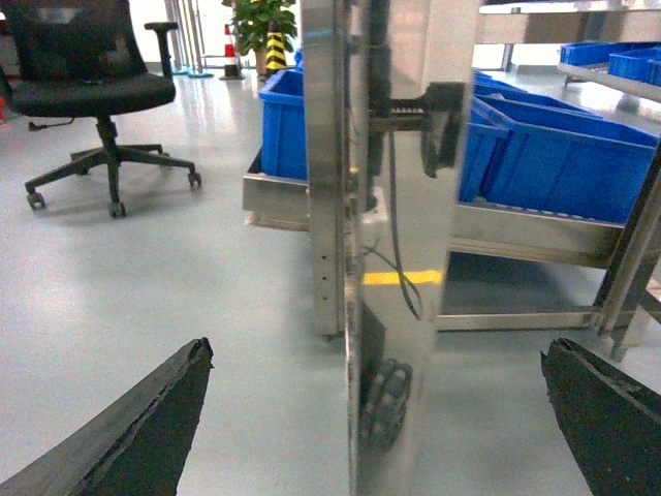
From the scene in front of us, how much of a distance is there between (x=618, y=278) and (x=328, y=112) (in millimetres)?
685

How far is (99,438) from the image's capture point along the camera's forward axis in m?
0.068

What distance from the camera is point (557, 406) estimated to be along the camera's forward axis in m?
0.094

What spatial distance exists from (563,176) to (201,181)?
142.5 cm

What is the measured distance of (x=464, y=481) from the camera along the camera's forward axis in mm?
652

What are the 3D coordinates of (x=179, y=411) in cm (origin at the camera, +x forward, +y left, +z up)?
(8.5, 3.3, -3.2)

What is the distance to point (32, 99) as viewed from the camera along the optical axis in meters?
1.253

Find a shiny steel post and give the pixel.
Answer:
[382, 207]

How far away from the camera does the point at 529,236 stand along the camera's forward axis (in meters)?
0.854

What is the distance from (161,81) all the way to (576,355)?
173.3 centimetres

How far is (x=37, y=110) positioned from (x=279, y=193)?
1011mm

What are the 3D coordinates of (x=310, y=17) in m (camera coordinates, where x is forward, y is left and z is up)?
(0.570, 0.041, 0.335)

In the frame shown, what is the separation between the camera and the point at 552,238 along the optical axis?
33.77 inches

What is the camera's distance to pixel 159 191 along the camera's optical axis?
1.689 meters

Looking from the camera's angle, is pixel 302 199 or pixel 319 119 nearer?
pixel 319 119

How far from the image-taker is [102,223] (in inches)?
56.46

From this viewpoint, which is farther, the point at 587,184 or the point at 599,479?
the point at 587,184
